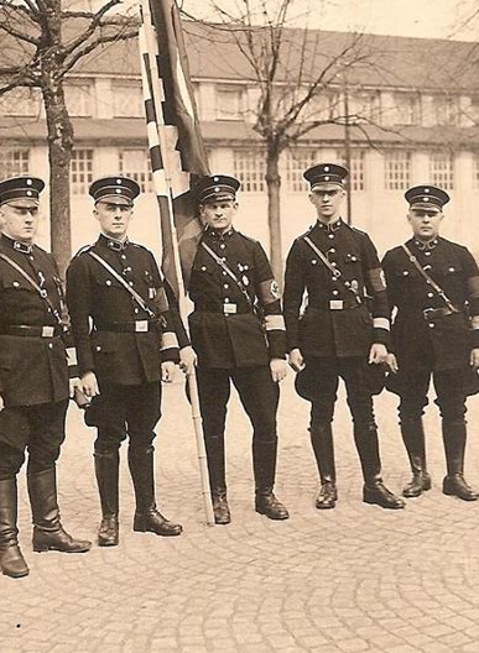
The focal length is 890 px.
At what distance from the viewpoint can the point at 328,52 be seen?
9.76 metres

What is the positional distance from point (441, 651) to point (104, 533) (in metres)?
1.63

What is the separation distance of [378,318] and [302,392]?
0.53 metres

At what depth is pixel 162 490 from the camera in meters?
4.68

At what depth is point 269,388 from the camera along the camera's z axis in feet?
13.7

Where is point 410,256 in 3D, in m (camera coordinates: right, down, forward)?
(0.83, -0.34, 4.37)

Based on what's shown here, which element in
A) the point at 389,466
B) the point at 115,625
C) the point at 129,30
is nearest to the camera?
the point at 115,625

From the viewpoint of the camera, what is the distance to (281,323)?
4.14 meters

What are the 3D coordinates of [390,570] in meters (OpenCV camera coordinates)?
(0.59, 0.96, 3.50)

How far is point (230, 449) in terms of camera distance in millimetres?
5481

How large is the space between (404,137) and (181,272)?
4.15 metres

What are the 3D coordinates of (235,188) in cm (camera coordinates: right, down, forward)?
(-2, -62, 403)

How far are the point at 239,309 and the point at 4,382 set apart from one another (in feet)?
3.70

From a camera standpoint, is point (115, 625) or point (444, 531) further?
point (444, 531)

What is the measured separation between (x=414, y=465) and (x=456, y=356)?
586 millimetres

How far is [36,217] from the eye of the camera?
12.1 ft

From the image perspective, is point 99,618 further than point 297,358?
No

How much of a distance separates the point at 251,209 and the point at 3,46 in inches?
213

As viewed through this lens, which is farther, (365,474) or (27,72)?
(27,72)

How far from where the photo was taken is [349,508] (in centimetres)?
426

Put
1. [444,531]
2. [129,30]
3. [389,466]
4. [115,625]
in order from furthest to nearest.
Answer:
[129,30], [389,466], [444,531], [115,625]

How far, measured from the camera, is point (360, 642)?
2918 mm

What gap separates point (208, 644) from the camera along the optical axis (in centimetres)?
292
